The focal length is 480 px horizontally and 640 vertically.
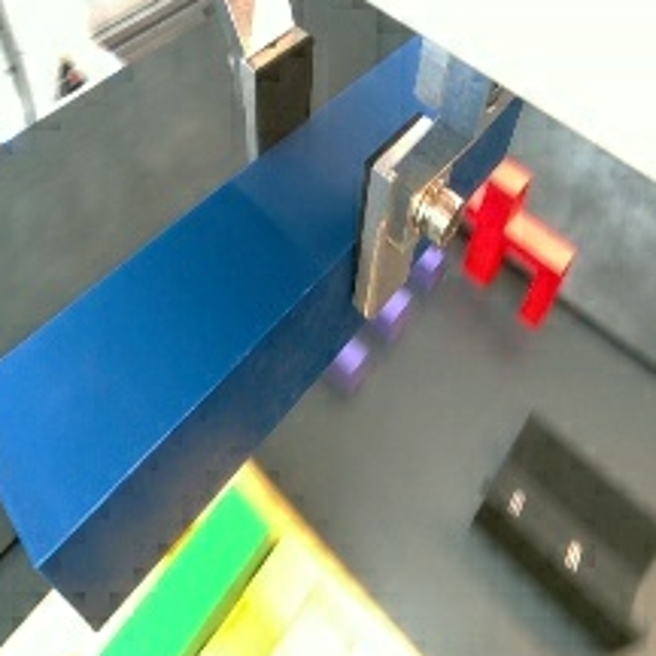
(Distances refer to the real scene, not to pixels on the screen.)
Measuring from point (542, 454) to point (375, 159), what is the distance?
0.368 meters

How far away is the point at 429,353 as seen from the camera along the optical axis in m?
0.499

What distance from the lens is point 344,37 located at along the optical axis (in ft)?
1.933

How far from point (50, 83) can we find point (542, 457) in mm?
563

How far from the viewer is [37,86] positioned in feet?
1.572

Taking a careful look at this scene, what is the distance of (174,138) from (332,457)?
10.97 inches

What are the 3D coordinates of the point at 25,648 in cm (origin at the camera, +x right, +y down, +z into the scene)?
(-19.8, 15.8, 29.6)

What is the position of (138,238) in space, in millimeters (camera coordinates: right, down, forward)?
(-180, -64, 439)

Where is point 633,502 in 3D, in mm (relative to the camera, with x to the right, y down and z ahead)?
(244, 105, 395)

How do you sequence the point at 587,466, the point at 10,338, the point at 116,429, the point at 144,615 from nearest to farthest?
the point at 116,429
the point at 144,615
the point at 10,338
the point at 587,466

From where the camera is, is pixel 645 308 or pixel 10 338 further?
pixel 645 308

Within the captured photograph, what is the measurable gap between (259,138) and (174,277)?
0.048m

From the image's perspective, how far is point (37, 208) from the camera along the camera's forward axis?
386 mm

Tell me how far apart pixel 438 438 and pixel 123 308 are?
37.7cm

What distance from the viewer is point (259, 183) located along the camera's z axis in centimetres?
14.6

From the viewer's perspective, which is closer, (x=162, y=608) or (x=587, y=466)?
(x=162, y=608)

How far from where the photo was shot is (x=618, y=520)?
1.316ft

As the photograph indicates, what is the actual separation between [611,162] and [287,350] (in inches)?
19.79

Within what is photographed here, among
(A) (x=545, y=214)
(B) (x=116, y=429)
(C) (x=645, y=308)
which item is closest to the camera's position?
(B) (x=116, y=429)

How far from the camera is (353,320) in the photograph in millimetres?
163

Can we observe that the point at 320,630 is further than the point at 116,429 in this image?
Yes

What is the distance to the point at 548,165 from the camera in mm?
545

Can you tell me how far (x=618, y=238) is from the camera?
0.512m
